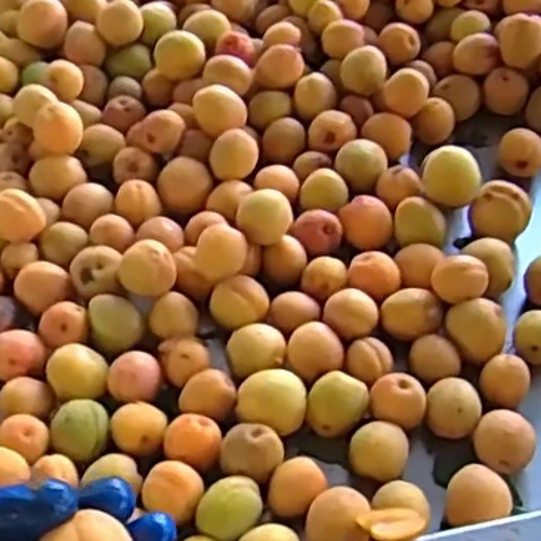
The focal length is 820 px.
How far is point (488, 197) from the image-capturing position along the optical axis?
0.62 metres

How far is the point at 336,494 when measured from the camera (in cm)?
47.6

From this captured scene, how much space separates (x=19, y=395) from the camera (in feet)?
1.75

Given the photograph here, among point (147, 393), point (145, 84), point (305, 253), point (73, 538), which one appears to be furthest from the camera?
point (145, 84)

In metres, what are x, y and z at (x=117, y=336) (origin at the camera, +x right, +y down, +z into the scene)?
(-0.105, 0.045, 0.569)

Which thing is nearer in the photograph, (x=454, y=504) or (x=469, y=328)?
(x=454, y=504)

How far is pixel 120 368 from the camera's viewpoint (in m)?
0.54

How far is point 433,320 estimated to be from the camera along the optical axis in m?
0.56

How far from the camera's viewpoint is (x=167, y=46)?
719 mm

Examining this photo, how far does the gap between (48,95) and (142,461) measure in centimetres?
32.0

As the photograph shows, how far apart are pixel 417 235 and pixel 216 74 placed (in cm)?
22.4

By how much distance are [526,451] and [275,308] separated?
19.5cm

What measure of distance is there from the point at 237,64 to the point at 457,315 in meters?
0.29

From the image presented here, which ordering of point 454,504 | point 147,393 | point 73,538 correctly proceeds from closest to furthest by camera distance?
1. point 73,538
2. point 454,504
3. point 147,393

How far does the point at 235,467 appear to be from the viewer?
1.640 ft

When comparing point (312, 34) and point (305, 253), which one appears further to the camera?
point (312, 34)

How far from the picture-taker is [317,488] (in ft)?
1.60

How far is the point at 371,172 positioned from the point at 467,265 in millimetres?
127

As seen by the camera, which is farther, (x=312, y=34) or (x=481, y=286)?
(x=312, y=34)

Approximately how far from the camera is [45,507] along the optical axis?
0.27 meters

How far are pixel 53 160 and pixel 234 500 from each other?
12.64 inches

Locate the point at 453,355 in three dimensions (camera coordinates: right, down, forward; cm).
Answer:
(12.3, 5.7, 54.9)

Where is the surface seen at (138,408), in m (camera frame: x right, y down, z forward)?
(-0.084, 0.088, 0.524)
